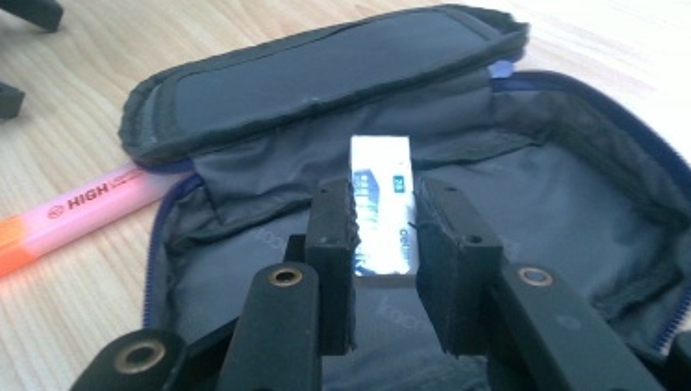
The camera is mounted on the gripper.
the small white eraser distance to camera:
111 mm
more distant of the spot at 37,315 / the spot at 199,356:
The spot at 37,315
